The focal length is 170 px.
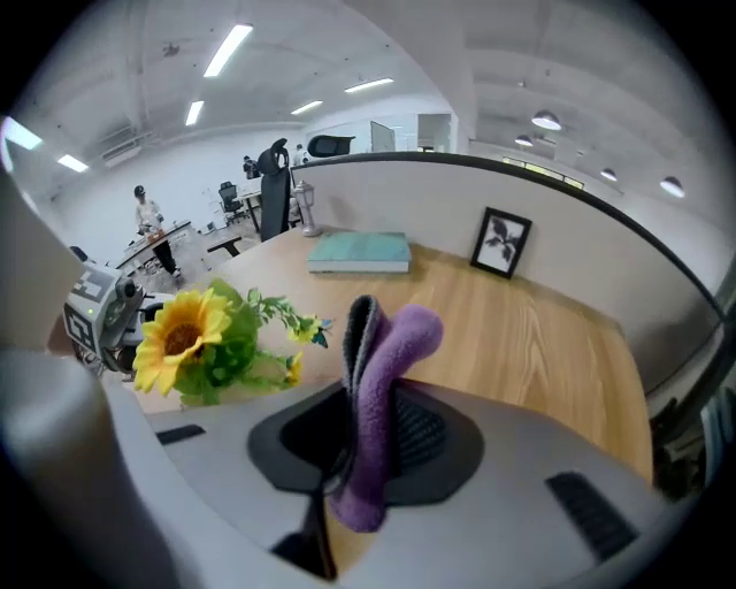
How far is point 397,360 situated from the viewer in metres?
0.09

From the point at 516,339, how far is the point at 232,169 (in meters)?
6.42

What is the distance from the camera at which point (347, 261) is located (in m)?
0.39

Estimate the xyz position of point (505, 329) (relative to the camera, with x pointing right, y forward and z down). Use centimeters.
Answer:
(24.7, 25.8, 6.9)

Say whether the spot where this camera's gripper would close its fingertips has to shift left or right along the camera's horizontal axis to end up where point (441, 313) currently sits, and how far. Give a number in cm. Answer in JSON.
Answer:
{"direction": "right", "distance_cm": 14.0}

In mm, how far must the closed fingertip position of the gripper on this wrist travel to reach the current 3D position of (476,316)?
274

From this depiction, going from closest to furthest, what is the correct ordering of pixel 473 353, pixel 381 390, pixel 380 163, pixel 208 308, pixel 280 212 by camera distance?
pixel 381 390 < pixel 208 308 < pixel 473 353 < pixel 380 163 < pixel 280 212

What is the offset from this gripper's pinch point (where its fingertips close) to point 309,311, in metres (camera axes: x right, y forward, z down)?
(-0.101, 0.207, -0.015)

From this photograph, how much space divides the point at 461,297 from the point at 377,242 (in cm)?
25.1

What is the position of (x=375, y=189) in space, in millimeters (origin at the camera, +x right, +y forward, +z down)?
(23, 476, -306)

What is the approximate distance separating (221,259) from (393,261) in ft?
10.36

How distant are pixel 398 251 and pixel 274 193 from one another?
77.4 centimetres

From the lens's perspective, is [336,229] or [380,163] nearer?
[380,163]

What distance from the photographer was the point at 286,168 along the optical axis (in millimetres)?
648

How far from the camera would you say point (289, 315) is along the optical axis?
0.544 ft

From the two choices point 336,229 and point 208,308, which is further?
point 336,229

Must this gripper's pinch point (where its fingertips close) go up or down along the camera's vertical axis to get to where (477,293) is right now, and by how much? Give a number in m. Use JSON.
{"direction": "up", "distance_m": 0.047}

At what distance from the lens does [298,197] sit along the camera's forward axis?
51.8 cm

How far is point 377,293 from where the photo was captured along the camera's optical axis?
34.3 centimetres

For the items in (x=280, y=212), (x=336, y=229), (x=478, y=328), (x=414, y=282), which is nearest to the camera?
(x=478, y=328)

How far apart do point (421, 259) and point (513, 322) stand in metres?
0.26

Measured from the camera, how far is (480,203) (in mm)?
347

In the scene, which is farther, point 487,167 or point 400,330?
point 487,167

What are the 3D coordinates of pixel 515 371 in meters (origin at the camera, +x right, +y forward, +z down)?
(0.223, 0.199, 0.120)

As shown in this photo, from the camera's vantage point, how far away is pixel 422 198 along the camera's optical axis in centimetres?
42.0

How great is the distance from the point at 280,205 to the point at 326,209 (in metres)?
0.29

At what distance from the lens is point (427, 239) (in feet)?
1.57
